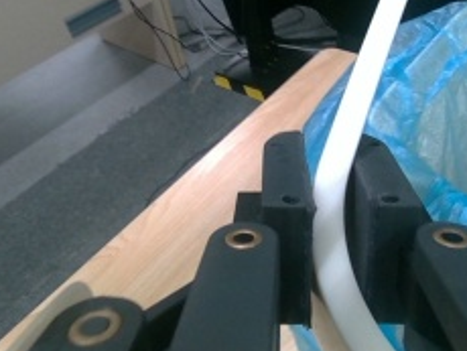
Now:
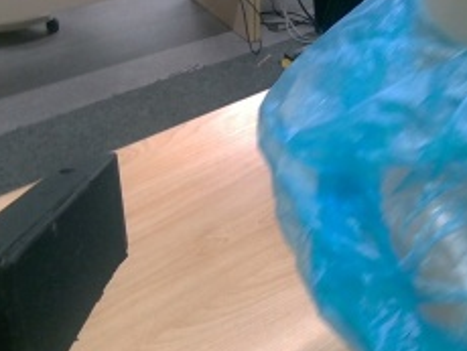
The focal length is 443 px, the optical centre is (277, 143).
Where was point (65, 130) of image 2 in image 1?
[20, 217]
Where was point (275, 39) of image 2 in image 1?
[200, 59]
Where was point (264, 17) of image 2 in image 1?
[183, 40]
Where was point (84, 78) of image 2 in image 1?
[20, 156]
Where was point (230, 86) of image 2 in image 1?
[172, 120]
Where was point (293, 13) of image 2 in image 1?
[209, 27]
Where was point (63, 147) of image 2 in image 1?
[24, 235]
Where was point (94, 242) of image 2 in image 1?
on the gripper
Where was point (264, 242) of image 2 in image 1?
hidden
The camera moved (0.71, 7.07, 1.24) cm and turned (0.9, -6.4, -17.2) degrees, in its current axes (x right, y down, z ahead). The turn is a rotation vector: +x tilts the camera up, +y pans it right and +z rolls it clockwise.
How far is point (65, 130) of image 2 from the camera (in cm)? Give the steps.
Same point in image 1: (20, 217)
Lens distortion: small
With the camera's turn undone = (20, 217) rotated by (-0.9, 6.4, 17.2) degrees = (71, 152)
Disparity in y = 152 - 130 = 22 px
Pixels from centre = 152 - 143 = 9 px
Depth = (focal length * move down - pixels from centre * move ahead) / disparity = (443 * 7.07 - 9 * 1.24) / 22 = (3132.01 - 11.16) / 22 = 3120.85 / 22 = 141.9 cm
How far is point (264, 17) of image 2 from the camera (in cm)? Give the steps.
Same point in image 1: (183, 40)
Lens distortion: small
With the camera's turn undone = (183, 40) rotated by (-0.9, 6.4, 17.2) degrees = (266, 33)
Disparity in y = 33 - 17 = 16 px
Pixels from centre = 33 - 143 = -110 px
Depth = (focal length * move down - pixels from centre * move ahead) / disparity = (443 * 7.07 - (-110) * 1.24) / 16 = (3132.01 - (-136.4)) / 16 = 3268.41 / 16 = 204.3 cm
